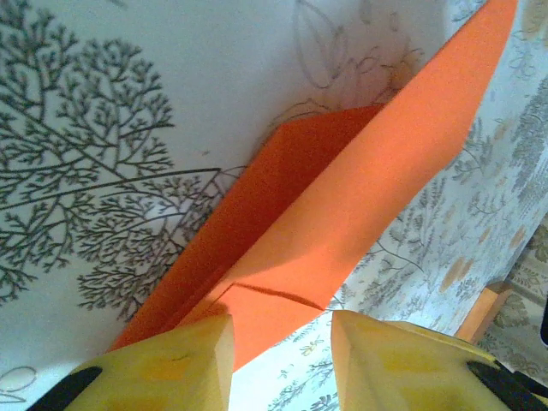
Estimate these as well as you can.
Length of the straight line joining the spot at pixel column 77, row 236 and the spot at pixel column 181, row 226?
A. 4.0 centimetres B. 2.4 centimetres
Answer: B.
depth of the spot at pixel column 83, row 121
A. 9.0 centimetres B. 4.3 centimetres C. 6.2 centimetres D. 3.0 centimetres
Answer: C.
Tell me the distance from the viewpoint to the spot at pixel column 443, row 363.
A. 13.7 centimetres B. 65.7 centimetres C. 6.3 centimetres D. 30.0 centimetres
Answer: C.
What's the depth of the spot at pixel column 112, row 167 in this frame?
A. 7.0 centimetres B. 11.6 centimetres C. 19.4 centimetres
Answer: A.
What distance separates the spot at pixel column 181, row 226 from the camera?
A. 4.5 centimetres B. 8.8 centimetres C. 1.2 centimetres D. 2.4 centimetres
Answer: B.
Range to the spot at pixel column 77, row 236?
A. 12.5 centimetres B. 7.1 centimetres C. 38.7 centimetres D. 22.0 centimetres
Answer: B.
